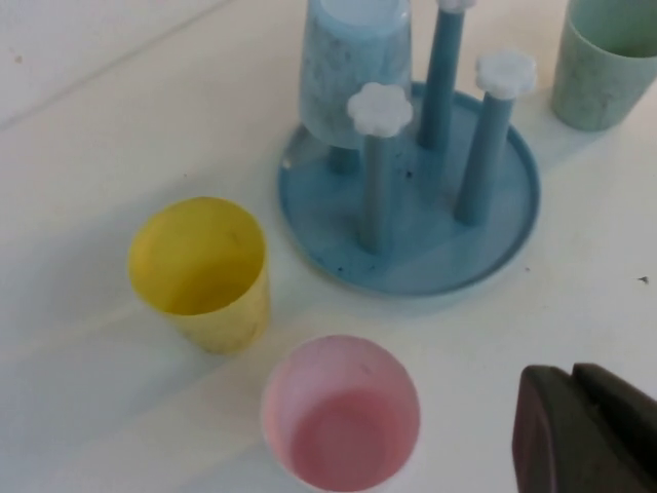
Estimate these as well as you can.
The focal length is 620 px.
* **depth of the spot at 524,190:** 45.5 cm
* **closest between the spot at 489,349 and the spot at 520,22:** The spot at 489,349
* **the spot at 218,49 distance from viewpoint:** 54.8 cm
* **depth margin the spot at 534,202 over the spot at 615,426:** 35.9 cm
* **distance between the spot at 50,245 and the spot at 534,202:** 35.3 cm
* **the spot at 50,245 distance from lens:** 45.8 cm
